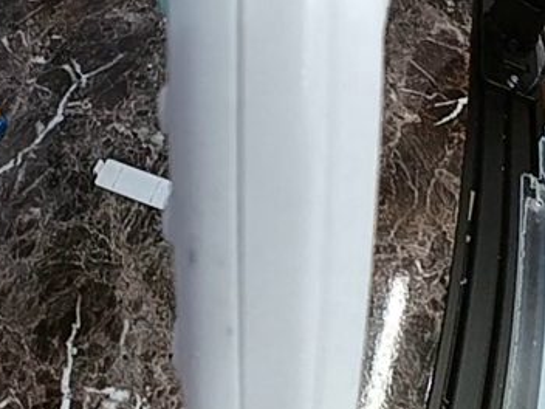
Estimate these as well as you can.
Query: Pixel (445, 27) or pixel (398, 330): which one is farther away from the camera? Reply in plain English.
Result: That's pixel (445, 27).
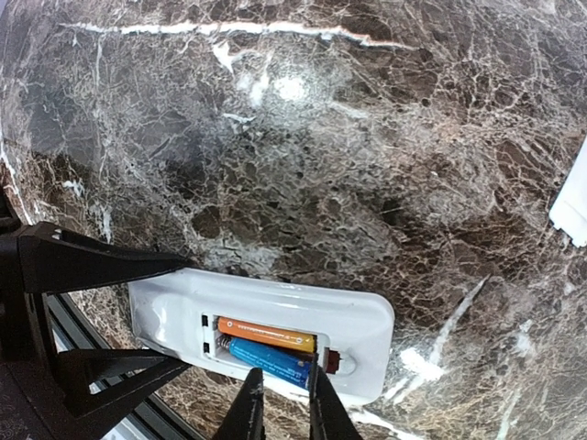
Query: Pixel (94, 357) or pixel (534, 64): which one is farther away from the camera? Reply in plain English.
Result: That's pixel (94, 357).
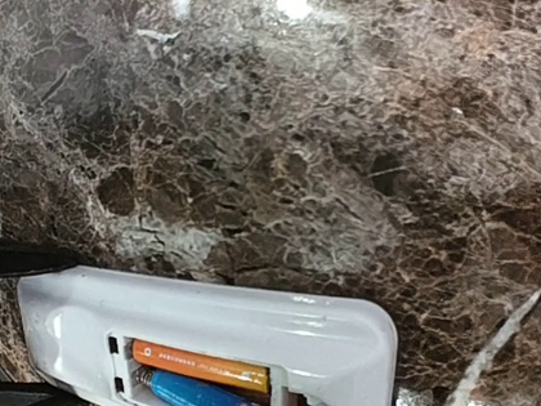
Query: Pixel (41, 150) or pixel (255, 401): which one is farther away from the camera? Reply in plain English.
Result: That's pixel (41, 150).
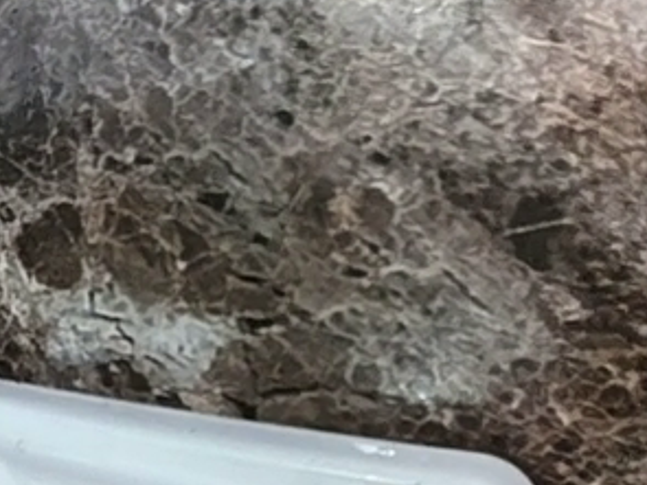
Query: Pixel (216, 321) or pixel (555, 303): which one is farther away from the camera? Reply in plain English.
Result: That's pixel (216, 321).
